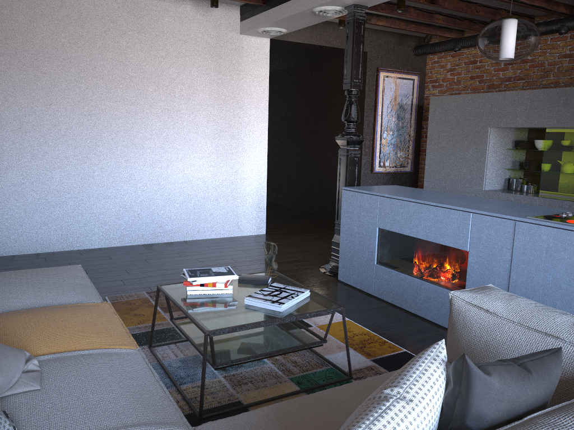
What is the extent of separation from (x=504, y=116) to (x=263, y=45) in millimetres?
2891

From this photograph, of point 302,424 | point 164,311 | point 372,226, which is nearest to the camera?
point 302,424

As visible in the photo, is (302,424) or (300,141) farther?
(300,141)

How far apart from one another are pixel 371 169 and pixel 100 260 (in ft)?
12.8

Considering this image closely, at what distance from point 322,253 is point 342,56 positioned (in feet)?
10.8

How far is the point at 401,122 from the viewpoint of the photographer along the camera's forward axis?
7.19 metres

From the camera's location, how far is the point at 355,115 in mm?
4435

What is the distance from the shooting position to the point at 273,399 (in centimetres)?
236

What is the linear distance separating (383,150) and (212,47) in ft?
9.30

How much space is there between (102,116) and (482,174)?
427 centimetres

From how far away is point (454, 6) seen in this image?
5173mm

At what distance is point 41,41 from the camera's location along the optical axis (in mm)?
4823

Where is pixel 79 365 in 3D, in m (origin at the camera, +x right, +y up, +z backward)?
(-0.75, -0.54, -1.81)

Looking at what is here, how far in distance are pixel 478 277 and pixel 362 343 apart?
2.74ft

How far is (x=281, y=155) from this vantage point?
8.99m

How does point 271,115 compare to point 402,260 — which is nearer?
point 402,260

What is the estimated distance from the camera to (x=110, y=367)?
184 centimetres

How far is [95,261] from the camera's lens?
4.85 meters

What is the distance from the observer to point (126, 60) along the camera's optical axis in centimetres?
524

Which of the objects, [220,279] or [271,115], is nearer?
[220,279]

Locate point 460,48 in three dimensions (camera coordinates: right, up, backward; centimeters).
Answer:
(226, 222, -648)

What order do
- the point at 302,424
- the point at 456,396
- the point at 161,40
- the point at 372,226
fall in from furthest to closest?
the point at 161,40 > the point at 372,226 > the point at 302,424 > the point at 456,396

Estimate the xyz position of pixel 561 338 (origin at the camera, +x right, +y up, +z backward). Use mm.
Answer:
(911, -399, -1648)
